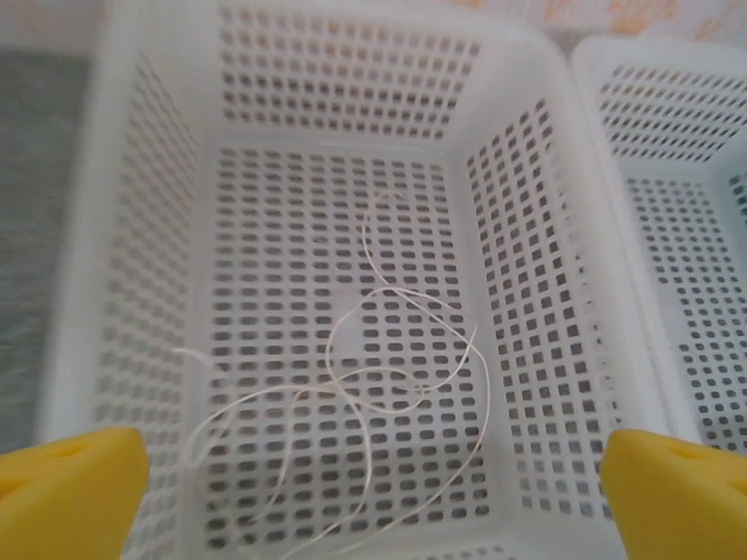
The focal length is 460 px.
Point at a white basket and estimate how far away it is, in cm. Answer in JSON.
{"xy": [250, 123], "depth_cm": 32.2}
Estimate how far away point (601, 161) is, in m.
0.270
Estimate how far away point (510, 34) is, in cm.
29.3
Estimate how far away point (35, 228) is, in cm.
28.2
